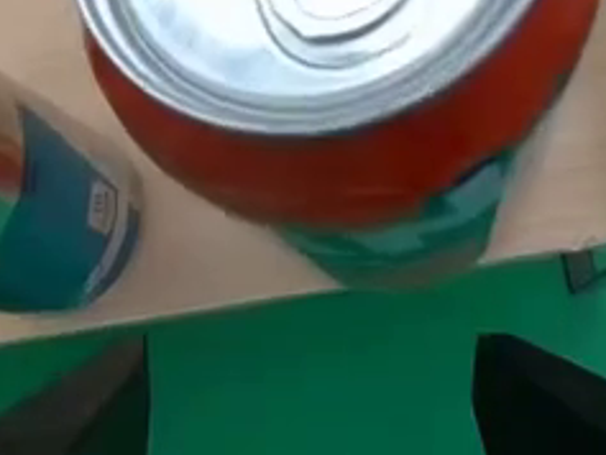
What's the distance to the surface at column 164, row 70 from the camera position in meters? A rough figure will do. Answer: about 0.09 metres
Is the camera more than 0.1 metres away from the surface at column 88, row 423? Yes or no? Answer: no
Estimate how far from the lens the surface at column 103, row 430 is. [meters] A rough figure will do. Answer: about 0.08 metres
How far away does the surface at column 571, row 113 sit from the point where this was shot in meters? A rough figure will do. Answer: about 0.20 metres
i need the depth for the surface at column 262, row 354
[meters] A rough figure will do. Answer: about 0.35 metres
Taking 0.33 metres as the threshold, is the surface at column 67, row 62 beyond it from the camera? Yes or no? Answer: no
